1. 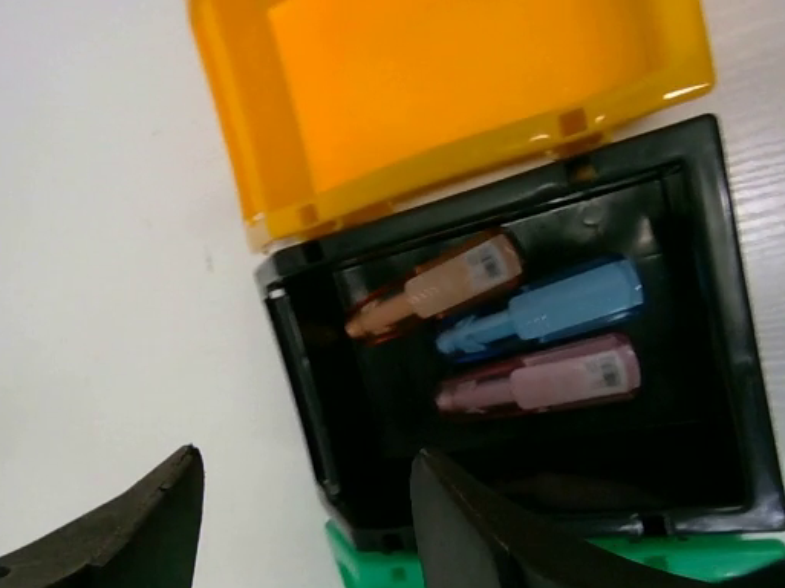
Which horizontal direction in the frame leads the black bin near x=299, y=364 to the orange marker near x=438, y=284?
right
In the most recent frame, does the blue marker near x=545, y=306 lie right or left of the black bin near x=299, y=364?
right
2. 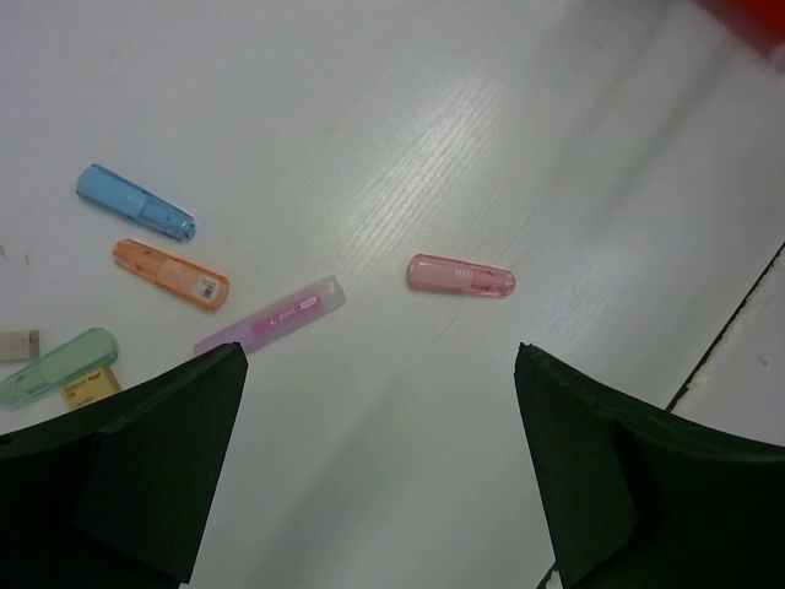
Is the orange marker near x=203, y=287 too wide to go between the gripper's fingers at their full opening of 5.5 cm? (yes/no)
No
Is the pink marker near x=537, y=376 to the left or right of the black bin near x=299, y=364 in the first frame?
right
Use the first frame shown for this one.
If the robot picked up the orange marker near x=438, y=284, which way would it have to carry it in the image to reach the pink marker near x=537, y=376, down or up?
down
